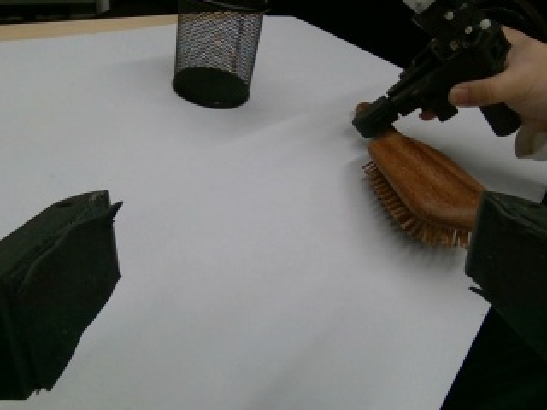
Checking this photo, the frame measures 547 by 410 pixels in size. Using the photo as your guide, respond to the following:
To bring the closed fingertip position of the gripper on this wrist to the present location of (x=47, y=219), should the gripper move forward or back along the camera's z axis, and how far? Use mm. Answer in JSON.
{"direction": "back", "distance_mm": 38}

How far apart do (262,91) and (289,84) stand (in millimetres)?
49

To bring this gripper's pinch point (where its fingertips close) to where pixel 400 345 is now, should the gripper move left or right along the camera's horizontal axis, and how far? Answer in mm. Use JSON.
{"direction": "right", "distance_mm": 67}

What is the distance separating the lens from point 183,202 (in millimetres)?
266

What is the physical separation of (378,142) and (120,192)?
0.704ft

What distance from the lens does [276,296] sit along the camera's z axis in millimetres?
224

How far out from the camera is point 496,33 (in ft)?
0.972

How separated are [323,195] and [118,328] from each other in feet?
0.612

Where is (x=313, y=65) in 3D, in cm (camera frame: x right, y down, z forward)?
(5.7, -20.0, 53.2)

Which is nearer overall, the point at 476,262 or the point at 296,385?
the point at 476,262

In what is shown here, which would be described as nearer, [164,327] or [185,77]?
[164,327]

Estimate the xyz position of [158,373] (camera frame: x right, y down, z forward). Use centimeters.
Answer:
(-5.5, 8.0, 17.5)

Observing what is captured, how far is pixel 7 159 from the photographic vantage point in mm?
255

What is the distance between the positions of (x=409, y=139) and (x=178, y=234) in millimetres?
221

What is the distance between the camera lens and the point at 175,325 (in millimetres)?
195

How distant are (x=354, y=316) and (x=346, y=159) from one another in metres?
0.176

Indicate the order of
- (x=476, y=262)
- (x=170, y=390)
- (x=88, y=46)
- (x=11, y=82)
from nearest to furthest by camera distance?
(x=476, y=262), (x=170, y=390), (x=11, y=82), (x=88, y=46)

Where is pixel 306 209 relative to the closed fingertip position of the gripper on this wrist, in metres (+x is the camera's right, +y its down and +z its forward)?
(0.018, 0.001, 0.180)

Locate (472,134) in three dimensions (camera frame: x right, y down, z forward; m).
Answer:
(0.257, -0.092, 0.481)

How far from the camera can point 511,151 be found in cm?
46.7

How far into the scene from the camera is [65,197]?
243mm

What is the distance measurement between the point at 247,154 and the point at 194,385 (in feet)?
0.660

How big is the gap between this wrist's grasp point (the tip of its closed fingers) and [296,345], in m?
0.118

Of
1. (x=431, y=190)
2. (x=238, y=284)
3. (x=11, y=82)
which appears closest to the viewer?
(x=238, y=284)

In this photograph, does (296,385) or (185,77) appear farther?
(185,77)

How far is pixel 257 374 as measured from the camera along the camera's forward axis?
7.32 inches

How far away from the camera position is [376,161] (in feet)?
1.027
